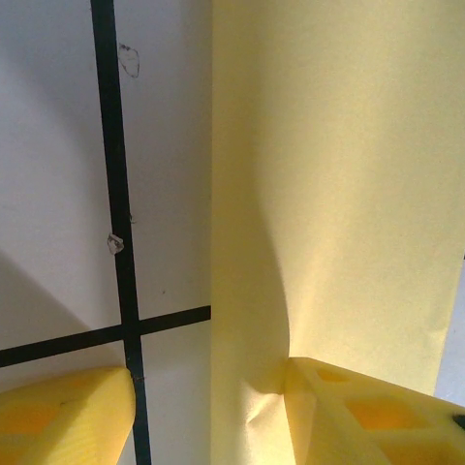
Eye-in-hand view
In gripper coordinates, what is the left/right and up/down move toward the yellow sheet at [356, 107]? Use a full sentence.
In the gripper frame, pointing the fingers straight at the yellow sheet at [356, 107] calls for a shift of 3.6 centimeters right and 5.9 centimeters up.
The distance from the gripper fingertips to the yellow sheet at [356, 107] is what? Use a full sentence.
From the fingertips, the distance to the yellow sheet comes to 7.4 centimeters.
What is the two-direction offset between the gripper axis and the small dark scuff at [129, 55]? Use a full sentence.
For the TCP to aim directly at the small dark scuff at [129, 55], the required in-plane correction is 1.3 centimeters left and 7.1 centimeters up.
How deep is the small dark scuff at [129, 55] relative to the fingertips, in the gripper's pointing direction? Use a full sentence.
The gripper's remaining advance to be level with the small dark scuff at [129, 55] is 0.8 centimeters.
